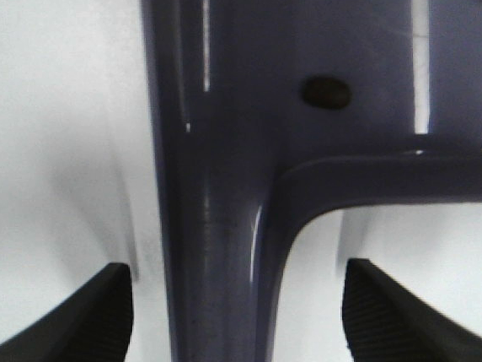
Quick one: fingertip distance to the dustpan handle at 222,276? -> 0.6in.
